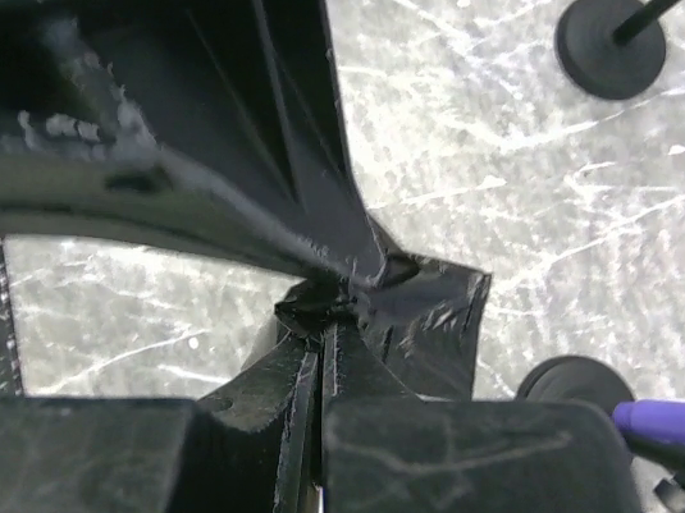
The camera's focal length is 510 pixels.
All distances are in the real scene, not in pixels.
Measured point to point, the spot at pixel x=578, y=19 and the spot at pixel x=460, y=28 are 0.114 m apart.
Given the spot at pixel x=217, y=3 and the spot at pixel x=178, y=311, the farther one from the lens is the spot at pixel x=178, y=311.
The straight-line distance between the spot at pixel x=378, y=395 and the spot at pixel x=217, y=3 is 0.072 m.
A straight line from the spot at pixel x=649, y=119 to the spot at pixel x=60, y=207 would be 0.551 m long.
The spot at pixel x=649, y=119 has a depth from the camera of 0.485 m.
